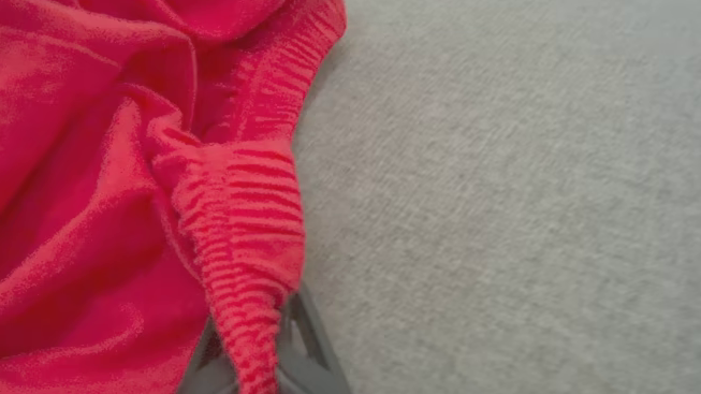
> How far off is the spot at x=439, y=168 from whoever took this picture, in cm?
I'd estimate 15 centimetres.
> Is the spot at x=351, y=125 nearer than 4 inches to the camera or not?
No
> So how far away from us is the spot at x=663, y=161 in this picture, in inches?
I'd estimate 6 inches.
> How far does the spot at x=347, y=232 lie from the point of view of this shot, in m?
Roughly 0.13 metres.
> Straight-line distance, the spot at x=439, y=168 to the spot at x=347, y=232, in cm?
About 3 centimetres.
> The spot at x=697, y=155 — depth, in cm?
The spot at x=697, y=155 sits about 14 centimetres away.
